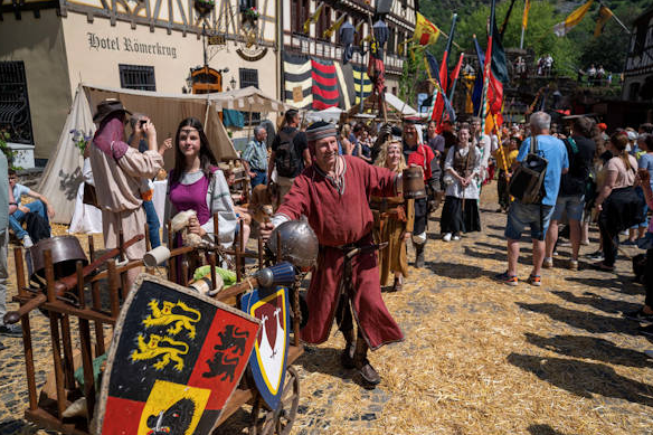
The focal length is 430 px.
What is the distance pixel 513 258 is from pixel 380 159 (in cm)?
222

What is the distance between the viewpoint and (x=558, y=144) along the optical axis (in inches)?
205

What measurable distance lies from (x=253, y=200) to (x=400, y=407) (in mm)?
3841

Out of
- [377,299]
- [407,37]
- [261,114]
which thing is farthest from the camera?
[407,37]

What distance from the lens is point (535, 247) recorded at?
5.57 metres

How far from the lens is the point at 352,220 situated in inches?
122

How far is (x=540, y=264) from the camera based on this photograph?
18.6 feet

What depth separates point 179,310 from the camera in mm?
1631

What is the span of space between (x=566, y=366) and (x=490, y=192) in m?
10.1

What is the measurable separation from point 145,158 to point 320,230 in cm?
188

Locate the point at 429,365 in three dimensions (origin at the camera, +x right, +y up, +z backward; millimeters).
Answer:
(899, -1283, -3798)

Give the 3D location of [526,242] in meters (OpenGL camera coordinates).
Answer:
(3.65, -0.45, -8.02)

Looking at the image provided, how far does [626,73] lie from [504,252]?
3161 centimetres

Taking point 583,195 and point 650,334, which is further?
point 583,195

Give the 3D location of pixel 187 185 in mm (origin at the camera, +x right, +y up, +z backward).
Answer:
(-1176, 274, -3649)

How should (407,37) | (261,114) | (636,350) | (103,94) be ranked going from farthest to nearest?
(407,37)
(261,114)
(103,94)
(636,350)

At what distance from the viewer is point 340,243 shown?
317cm

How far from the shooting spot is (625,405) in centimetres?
330

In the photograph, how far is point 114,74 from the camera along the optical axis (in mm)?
10993

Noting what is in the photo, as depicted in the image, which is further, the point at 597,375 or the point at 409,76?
the point at 409,76

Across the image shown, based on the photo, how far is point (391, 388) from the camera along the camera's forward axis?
346 centimetres

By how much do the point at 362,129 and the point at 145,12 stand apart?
22.0 ft

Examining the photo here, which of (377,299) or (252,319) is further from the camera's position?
(377,299)
